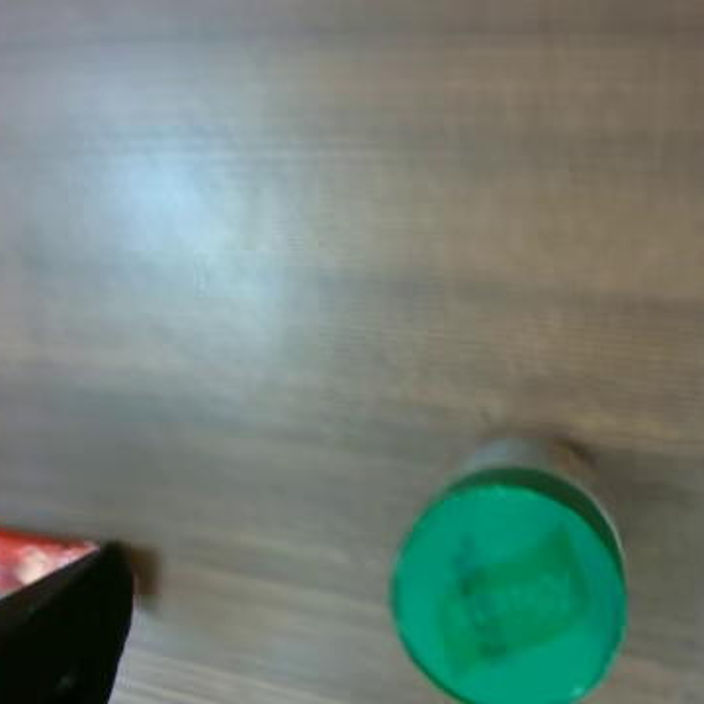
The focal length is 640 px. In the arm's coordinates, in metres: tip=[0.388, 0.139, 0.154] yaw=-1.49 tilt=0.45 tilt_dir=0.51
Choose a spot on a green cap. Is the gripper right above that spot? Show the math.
Green cap: at (507, 579)
Where the gripper would land: (489, 486)
Offset right in the image: about 0.004 m
Offset up in the image: about -0.023 m
Image right, in the arm's axes = (cos(yaw), sin(yaw)) = (cos(-1.49), sin(-1.49)) = (0.081, -0.997)
Image up, in the arm's axes = (-sin(yaw), cos(yaw)) = (0.997, 0.081)
Move = offset right * image right + offset up * image up = 0.004 * (0.081, -0.997) + (-0.023) * (0.997, 0.081) = (-0.023, -0.006) m
New position = tip + move = (0.388, 0.139) + (-0.023, -0.006) = (0.365, 0.133) m
Length of the move = sqrt((-0.023)^2 + (-0.006)^2) = 0.024 m
Lined up (within 0.02 m)? 0.024 >= 0.02, so no
